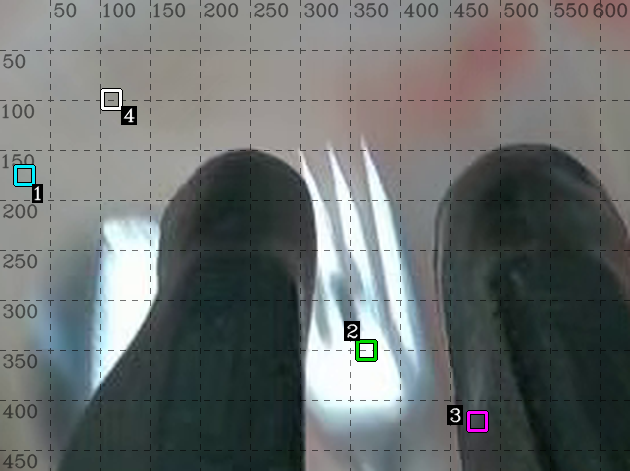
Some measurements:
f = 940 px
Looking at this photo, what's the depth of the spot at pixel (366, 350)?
Its depth is about 6.4 inches.
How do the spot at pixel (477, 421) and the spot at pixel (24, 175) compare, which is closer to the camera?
The closer one is the spot at pixel (477, 421).
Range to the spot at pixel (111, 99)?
8.7 inches from the camera.
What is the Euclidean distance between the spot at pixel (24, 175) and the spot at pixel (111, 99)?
I get 1.1 inches.
